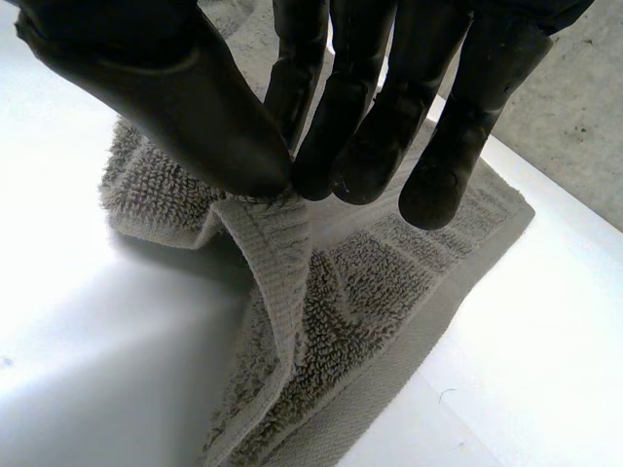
Along the viewing direction, how far away is the spot at pixel (599, 75)?
[a] 0.271 meters
[b] 0.074 meters
[c] 0.520 meters
[d] 0.141 meters
c
Along the viewing direction, how far away is the spot at pixel (542, 77)?
[a] 1.076 meters
[b] 3.941 meters
[c] 0.563 meters
[d] 2.059 meters
c
Along the viewing direction, how far away is the spot at pixel (568, 106)?
[a] 0.841 meters
[b] 0.549 meters
b
Along the viewing direction, how far away is the spot at pixel (545, 67)?
[a] 1.815 meters
[b] 0.557 meters
[c] 1.006 meters
b
Along the viewing direction, how far away is the spot at pixel (525, 163)?
[a] 0.357 meters
[b] 0.576 meters
[c] 0.221 meters
b
Along the viewing direction, how far away is the spot at pixel (507, 146)?
[a] 0.957 meters
[b] 0.610 meters
b
Distance from the spot at pixel (507, 146) to the spot at pixel (568, 106)?
[a] 0.027 meters
[b] 0.179 meters
[c] 0.095 meters
[d] 0.051 meters
c
